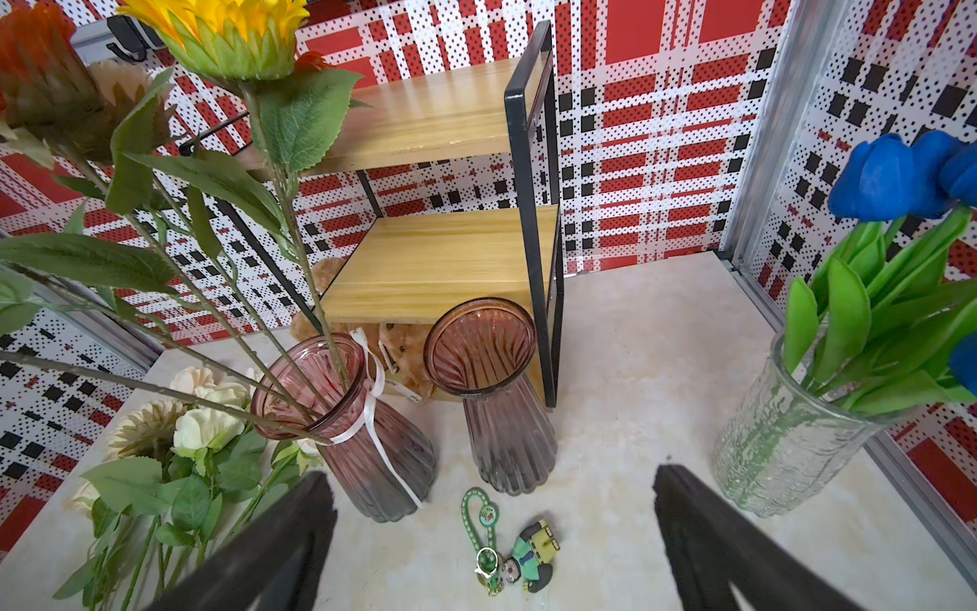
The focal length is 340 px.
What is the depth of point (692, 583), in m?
0.082
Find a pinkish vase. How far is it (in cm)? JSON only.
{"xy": [480, 346], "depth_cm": 32.8}
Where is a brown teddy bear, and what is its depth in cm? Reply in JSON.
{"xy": [402, 338], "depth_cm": 46.1}
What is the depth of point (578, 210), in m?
0.597
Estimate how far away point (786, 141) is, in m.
0.484
